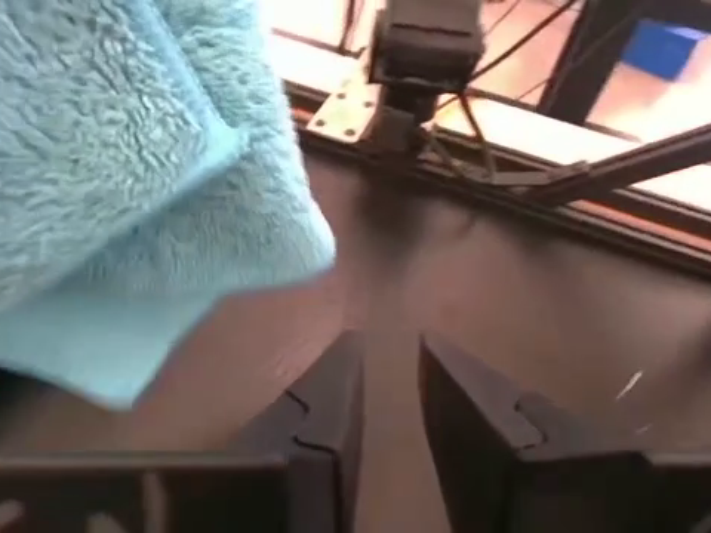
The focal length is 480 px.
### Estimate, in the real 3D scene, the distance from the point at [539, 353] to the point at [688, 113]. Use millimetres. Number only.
1937

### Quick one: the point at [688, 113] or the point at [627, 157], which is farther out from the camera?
point at [688, 113]

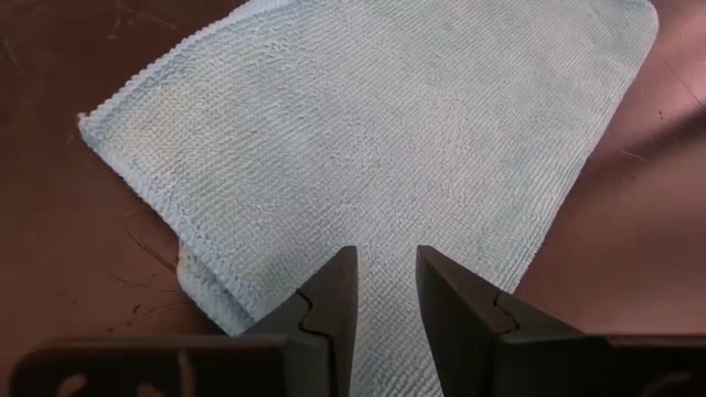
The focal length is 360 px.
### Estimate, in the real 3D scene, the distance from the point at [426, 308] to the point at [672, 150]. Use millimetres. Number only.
228

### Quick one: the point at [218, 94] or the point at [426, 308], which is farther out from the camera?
point at [218, 94]

